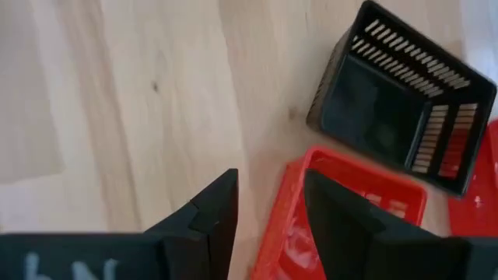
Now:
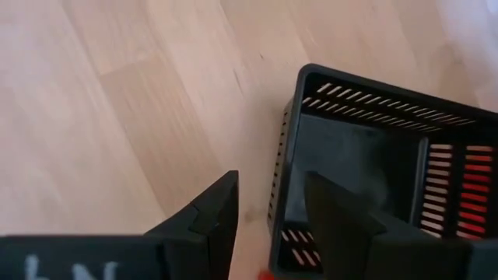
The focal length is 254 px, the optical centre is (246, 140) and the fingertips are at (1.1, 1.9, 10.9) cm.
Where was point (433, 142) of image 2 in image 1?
[434, 104]
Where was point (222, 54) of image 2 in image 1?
out of view
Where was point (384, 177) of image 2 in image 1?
[392, 127]
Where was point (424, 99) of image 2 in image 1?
[438, 50]
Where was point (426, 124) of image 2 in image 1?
[433, 82]
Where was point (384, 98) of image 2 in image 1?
[410, 43]
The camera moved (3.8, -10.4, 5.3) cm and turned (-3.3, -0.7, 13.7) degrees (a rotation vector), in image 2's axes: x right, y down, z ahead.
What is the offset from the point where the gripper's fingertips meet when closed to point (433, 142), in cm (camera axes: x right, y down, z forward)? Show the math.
In image 1: (434, 104)
Lens distortion: small
Without the rotation = (434, 104) rotated by (3.3, 0.7, -13.7) degrees = (426, 44)
Shift in y = 44 − 142 = -98 px
Pixels from centre = 44 − 140 = -96 px
Depth = (focal length × move down − pixels from centre × move ahead) ÷ shift = (254 × (-10.4) − (-96) × 5.3) ÷ (-98) = (-2641.6 − (-508.8)) ÷ (-98) = -2132.8 ÷ (-98) = 21.8 cm
Right of the camera ≈ 16.3 cm
Down from the camera ≈ 0.2 cm
Offset = (right, down, depth) − fingertips = (16.3, 0.2, 21.8) − (1.1, 1.9, 10.9) = (15.2, -1.7, 10.9) cm
Between the fingers? no
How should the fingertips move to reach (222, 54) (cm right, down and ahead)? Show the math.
In image 1: out of view, so can't triangulate
Depth ≈ 17.9 cm
Right of the camera = (x − centre x) × depth ÷ focal length = (222 − 246) × 17.9 ÷ 254 = -1.7 cm
Down from the camera = (y − centre y) × depth ÷ focal length = (54 − 140) × 17.9 ÷ 254 = -6.1 cm
Offset = (right, down, depth) − fingertips = (-1.7, -6.1, 17.9) − (1.1, 1.9, 10.9) = (-2.8, -8.0, 7.0) cm
Between the fingers? no
